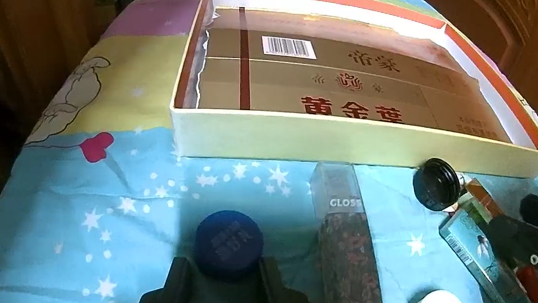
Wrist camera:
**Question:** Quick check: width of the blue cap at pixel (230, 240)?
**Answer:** My estimate is 2.7 centimetres.

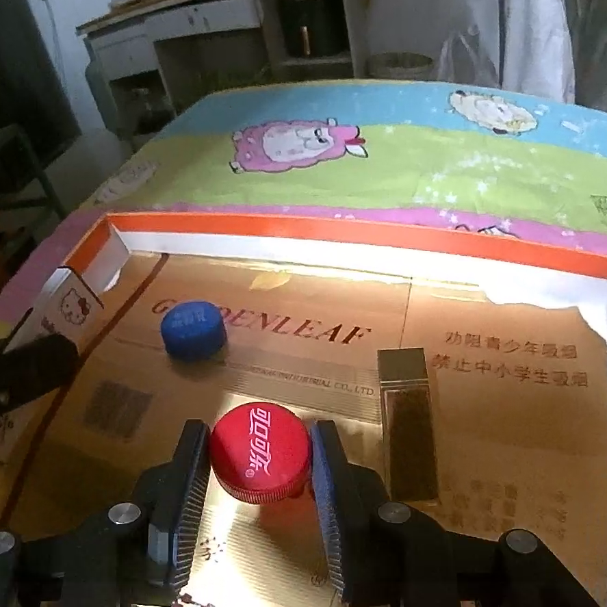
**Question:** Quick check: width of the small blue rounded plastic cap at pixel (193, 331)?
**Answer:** My estimate is 3.0 centimetres.

